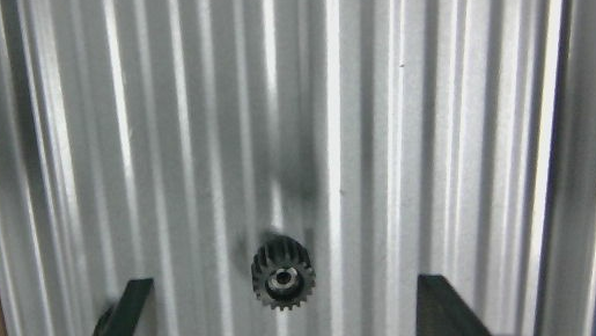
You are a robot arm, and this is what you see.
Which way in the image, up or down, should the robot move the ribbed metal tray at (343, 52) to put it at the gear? down
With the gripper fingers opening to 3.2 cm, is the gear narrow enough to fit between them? Yes
